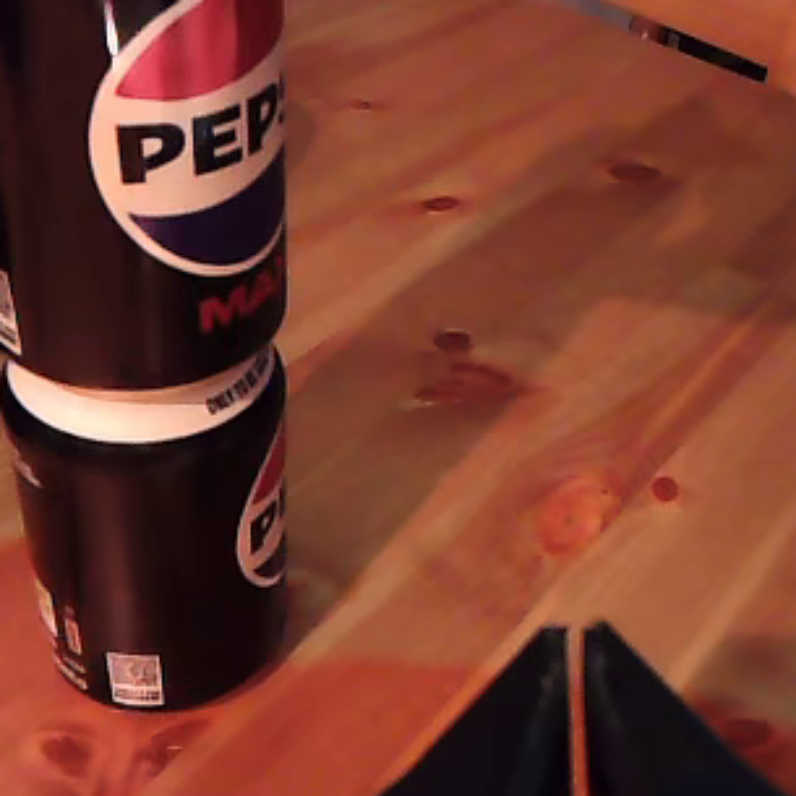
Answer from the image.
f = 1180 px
(1) would the bottom can be more than 0.1 metres across
A: No
B: Yes
Solution: A: No
(2) distance from camera to the bottom can?
A: 0.27 metres
B: 0.38 metres
Solution: A: 0.27 metres
